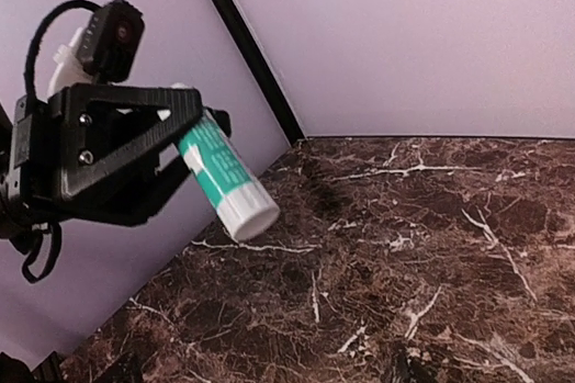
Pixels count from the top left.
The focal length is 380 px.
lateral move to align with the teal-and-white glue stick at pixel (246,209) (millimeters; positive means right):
-7
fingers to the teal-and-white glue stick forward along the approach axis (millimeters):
75
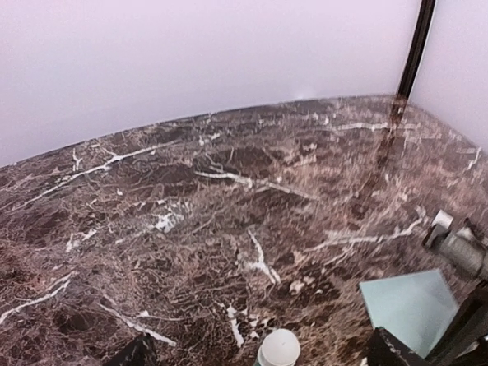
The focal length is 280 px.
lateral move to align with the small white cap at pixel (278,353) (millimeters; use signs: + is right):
9
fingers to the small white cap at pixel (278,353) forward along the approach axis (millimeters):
29
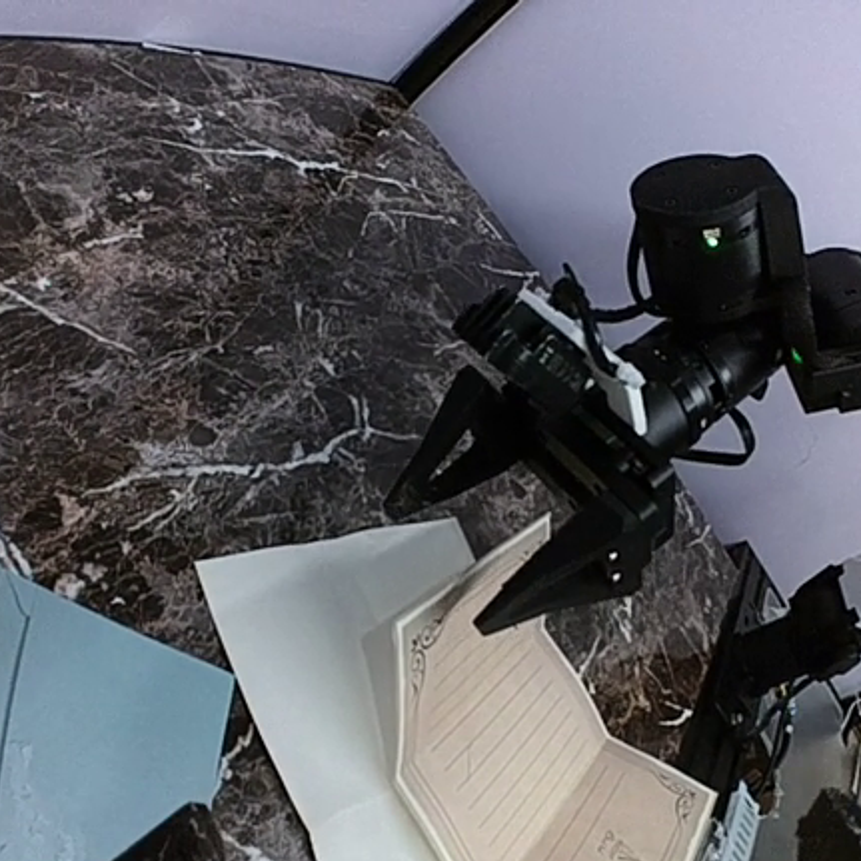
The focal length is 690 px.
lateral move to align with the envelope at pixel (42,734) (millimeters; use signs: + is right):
-170
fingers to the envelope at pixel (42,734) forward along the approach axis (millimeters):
84
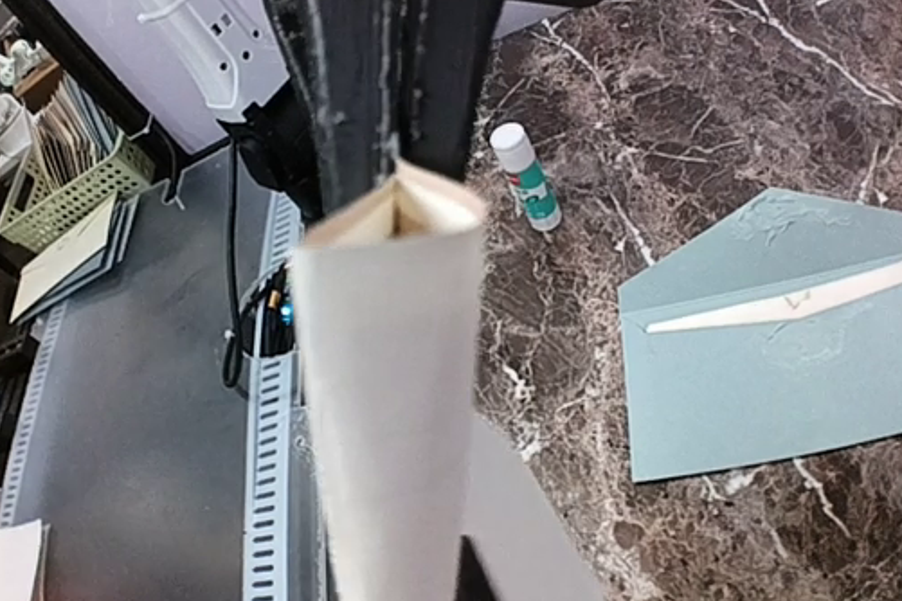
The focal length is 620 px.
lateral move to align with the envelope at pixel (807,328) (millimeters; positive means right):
223
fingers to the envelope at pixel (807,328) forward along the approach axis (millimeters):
196
